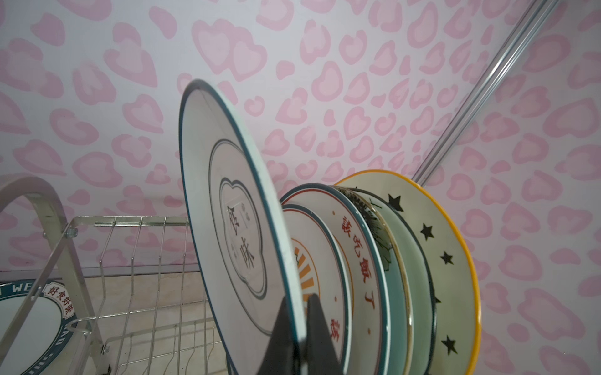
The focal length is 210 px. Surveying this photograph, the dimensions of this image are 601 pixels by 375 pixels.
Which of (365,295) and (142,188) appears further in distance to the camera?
(142,188)

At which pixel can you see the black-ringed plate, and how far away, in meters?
(228, 201), 0.154 meters

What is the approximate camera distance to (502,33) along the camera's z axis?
1.592 feet

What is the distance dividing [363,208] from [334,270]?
0.055 metres

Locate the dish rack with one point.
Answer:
(146,227)

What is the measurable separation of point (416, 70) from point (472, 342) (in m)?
0.509

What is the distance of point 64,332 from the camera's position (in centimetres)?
37.8

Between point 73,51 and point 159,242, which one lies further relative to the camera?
point 159,242

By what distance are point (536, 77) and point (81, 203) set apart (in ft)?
3.259

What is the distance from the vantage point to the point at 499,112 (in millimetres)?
519

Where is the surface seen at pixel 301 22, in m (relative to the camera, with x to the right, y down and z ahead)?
(0.004, -0.272, 0.367)

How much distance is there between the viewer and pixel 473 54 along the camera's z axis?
493 millimetres

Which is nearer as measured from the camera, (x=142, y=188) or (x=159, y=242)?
(x=142, y=188)

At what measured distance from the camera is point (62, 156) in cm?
36.1

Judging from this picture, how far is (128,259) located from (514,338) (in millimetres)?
912

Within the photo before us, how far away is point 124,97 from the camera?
345 mm

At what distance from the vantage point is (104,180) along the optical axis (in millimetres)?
403

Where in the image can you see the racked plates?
[418,254]

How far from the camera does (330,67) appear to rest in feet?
1.384

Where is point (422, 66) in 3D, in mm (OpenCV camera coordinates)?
(280, -261, 477)
